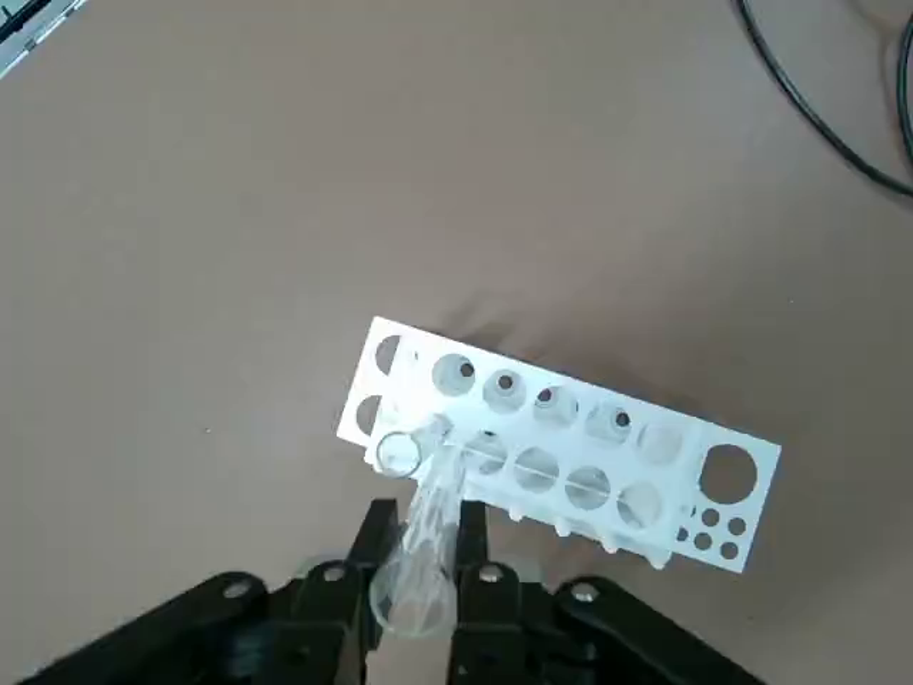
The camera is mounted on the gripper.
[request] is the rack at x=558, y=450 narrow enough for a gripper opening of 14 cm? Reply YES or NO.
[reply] YES
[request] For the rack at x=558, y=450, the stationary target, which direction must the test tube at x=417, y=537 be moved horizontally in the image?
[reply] right
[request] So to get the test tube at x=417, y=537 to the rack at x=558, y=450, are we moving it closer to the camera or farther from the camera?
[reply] farther
